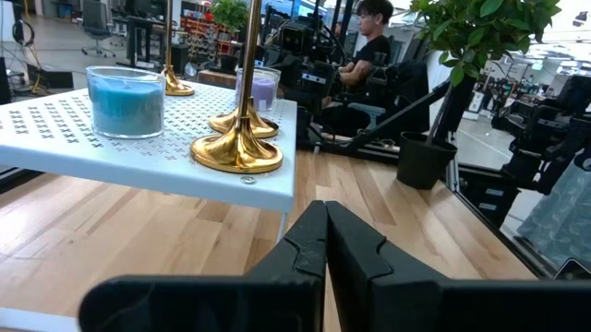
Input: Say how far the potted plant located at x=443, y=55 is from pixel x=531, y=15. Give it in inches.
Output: 5.7 in
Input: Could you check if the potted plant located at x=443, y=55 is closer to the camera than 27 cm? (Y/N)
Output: N
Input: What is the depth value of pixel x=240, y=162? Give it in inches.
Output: 7.7 in
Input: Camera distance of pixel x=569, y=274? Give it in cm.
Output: 37.0 cm
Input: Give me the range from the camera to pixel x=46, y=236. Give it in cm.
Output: 30.5 cm
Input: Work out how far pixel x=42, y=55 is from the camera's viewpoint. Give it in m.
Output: 3.424 m
